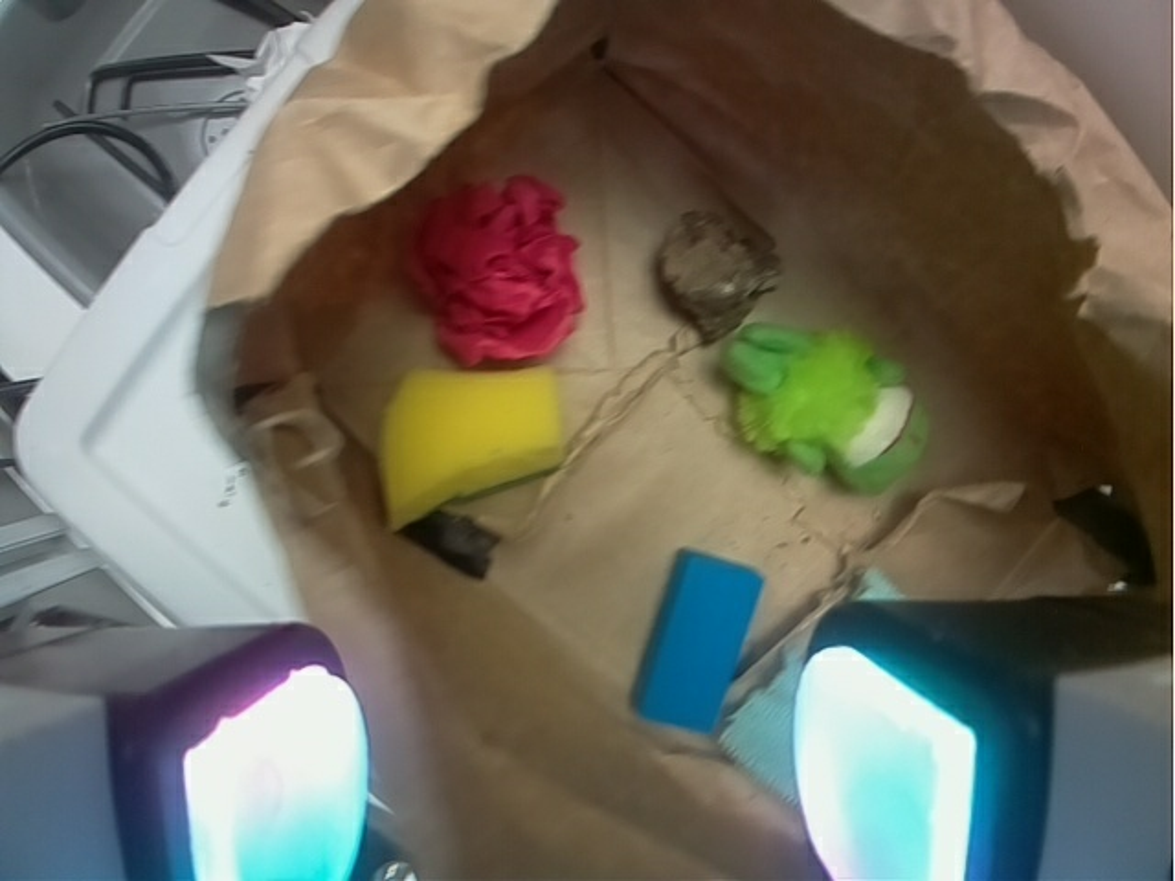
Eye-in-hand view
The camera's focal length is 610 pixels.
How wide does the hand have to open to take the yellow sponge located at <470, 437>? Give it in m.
0.039 m
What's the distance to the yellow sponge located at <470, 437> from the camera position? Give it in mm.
181 mm
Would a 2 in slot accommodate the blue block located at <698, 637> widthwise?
Yep
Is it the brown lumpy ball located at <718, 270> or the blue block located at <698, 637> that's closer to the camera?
The brown lumpy ball
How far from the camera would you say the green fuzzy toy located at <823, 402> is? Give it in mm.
185 mm
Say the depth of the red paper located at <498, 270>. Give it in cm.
17.7 cm
